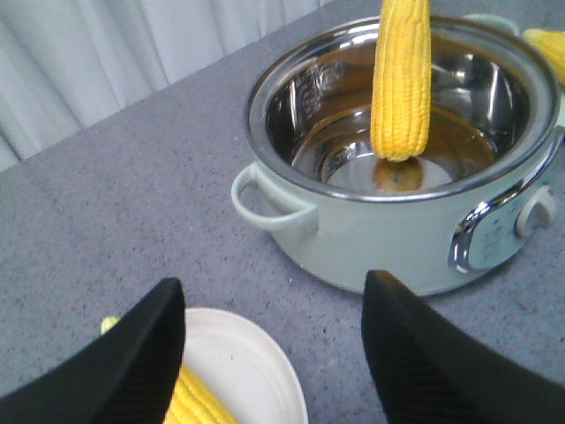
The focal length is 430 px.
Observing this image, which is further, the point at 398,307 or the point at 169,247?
the point at 169,247

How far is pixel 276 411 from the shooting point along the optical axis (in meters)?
0.32

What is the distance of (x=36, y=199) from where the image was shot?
567 mm

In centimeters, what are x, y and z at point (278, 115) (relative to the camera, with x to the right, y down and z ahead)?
(0.6, -7.4, 39.8)

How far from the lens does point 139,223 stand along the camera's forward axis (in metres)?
0.50

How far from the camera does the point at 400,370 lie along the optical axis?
9.3 centimetres

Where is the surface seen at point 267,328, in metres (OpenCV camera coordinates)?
(-0.004, 0.115, 0.375)

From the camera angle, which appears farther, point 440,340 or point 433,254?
point 433,254

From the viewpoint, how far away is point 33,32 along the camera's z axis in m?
0.57

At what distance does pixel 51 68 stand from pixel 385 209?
53.2 centimetres

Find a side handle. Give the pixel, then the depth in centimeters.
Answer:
(270, 202), 34.4 centimeters

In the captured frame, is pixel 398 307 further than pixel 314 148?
No

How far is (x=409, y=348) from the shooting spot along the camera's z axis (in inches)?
3.43

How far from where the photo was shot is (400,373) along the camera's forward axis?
3.66 inches

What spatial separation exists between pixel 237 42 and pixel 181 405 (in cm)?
59.5

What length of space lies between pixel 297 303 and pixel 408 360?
0.987ft

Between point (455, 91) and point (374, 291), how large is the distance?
1.200 feet

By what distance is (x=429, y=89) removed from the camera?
1.227 ft

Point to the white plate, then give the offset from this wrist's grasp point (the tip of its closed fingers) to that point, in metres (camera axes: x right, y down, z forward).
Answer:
(246, 371), offset (-0.020, 0.110, 0.225)
